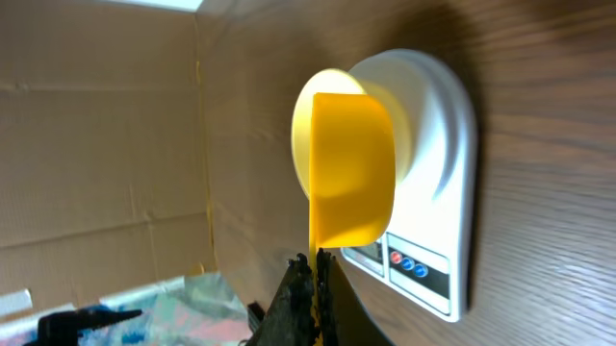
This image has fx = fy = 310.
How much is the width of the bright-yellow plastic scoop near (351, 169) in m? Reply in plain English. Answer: Around 0.031 meters, I'd say.
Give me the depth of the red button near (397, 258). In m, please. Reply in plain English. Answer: Estimated at 0.291 meters.
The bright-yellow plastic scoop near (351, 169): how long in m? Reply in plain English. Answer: Estimated 0.055 meters.
